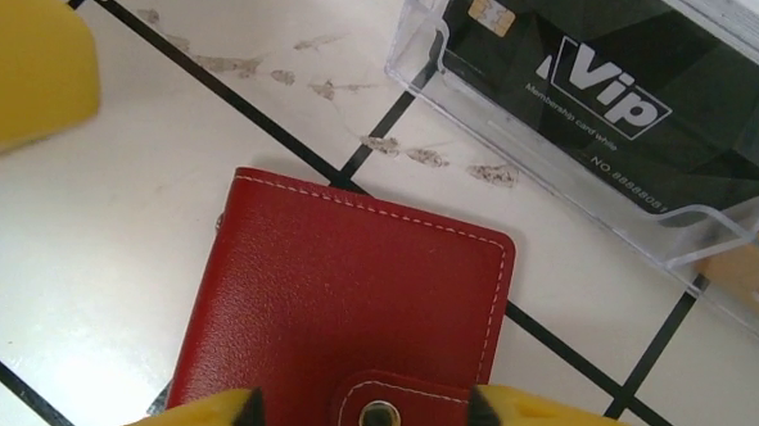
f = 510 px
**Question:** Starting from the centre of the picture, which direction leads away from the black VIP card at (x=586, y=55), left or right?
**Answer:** left

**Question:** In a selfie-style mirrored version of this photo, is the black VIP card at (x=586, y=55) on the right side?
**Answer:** no

